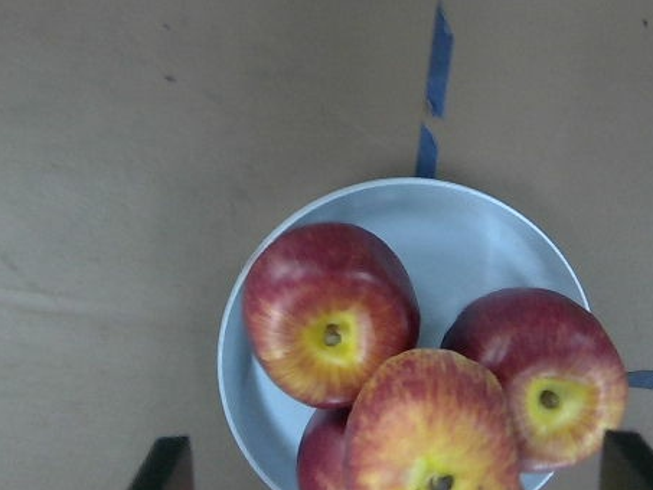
Prompt: Tell me the distance from the camera to pixel (447, 205).
Response: 306 millimeters, roughly.

Prompt: Depth reading at pixel (319, 417)?
Response: Its depth is about 305 millimeters.

Prompt: What's the depth of pixel (111, 77) in this frame?
Response: 314 millimeters or so.

Prompt: What's the depth of pixel (562, 206) in this frame?
Response: Pixel (562, 206) sits about 321 millimeters away.

Prompt: How far from the camera would you say pixel (299, 75) is?
Response: 311 millimeters from the camera.

Prompt: What's the z-distance of pixel (64, 411) from the camera?
Response: Approximately 351 millimeters.

Prompt: camera to pixel (82, 157) distance pls
Response: The camera is 322 millimeters from pixel (82, 157).

